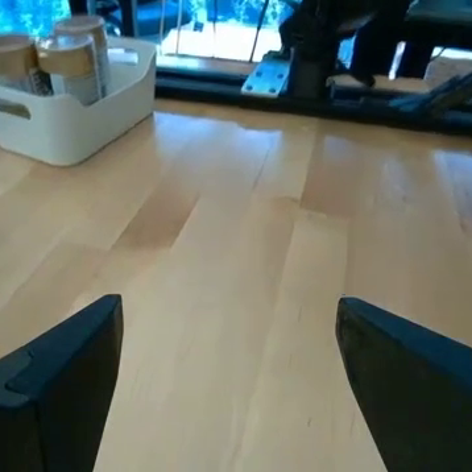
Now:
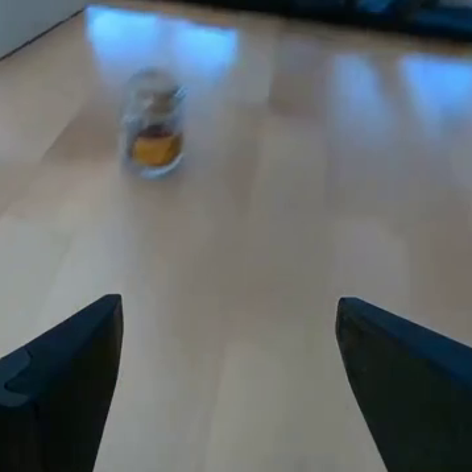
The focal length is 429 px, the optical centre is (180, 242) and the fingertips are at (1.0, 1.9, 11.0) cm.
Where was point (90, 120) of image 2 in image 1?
[153, 211]
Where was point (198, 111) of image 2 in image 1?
[242, 204]
